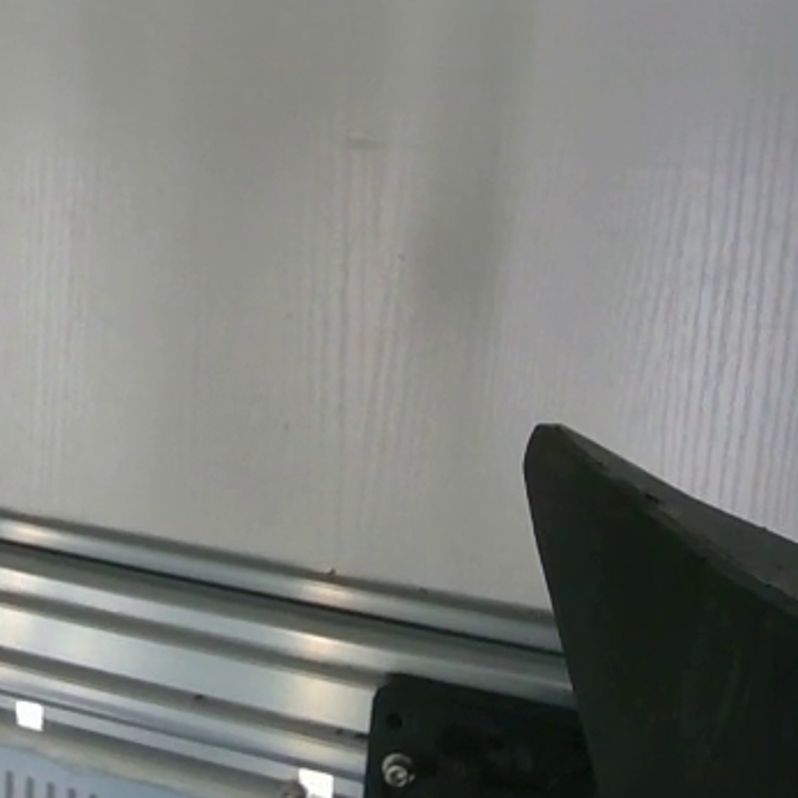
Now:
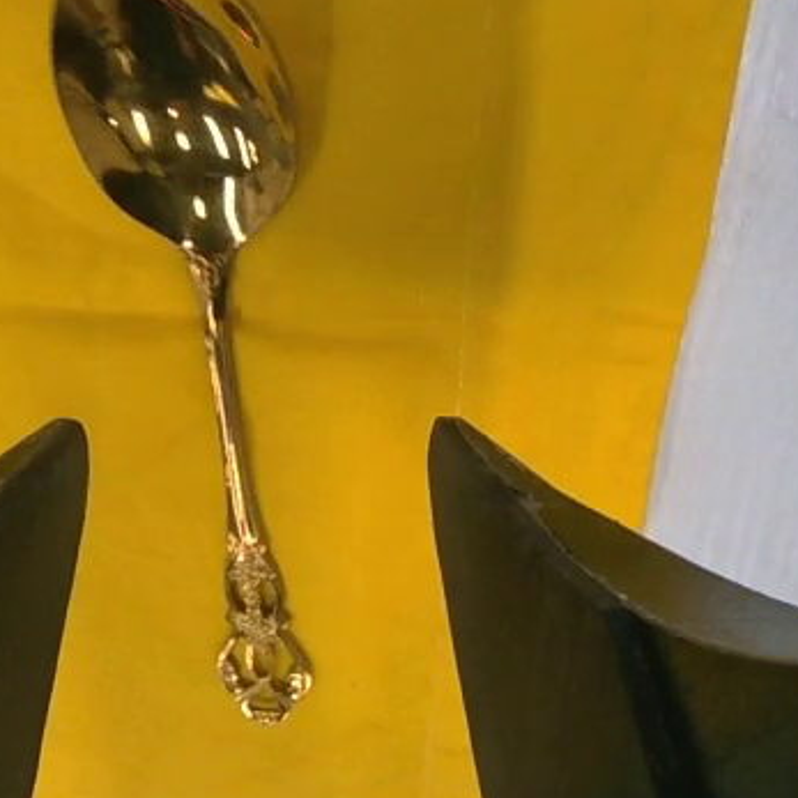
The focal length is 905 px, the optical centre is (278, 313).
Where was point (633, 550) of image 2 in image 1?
on the gripper
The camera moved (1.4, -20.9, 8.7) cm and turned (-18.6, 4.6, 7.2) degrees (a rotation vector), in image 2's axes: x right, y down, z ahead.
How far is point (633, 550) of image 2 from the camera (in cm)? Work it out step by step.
In image 1: it moves with the camera, so can't triangulate
Depth ≈ 9.2 cm
